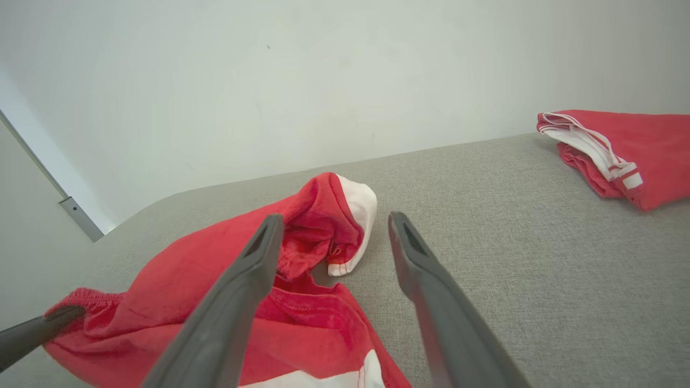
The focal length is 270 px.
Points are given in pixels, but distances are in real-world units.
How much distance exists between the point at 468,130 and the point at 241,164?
60.4 centimetres

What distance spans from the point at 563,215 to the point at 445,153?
8.36 inches

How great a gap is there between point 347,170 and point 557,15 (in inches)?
18.04

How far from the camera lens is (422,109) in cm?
57.5

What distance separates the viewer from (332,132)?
0.65 m

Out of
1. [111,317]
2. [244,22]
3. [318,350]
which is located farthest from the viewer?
[244,22]

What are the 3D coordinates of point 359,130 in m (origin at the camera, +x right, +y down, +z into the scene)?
(0.030, -0.201, 0.632)

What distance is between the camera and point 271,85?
62.4cm

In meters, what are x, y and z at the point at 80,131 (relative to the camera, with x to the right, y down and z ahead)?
(-0.914, -0.284, 0.862)

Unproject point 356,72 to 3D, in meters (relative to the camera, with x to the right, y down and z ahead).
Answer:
(0.021, -0.307, 0.568)

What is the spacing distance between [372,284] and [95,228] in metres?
1.41

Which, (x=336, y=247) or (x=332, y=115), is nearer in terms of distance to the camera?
(x=336, y=247)

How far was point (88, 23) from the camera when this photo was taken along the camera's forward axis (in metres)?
0.65

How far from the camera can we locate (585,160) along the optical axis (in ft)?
0.88

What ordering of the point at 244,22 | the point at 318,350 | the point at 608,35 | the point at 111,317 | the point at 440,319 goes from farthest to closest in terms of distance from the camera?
the point at 244,22 → the point at 608,35 → the point at 111,317 → the point at 318,350 → the point at 440,319

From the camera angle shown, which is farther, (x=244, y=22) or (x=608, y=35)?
(x=244, y=22)

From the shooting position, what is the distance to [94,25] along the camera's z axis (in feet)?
2.13

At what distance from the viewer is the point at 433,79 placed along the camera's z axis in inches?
21.29

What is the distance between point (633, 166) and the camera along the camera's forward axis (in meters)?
0.21

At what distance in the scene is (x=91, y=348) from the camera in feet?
0.68

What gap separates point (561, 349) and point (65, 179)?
1.54 metres

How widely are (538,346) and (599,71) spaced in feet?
1.90

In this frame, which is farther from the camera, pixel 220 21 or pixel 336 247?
pixel 220 21
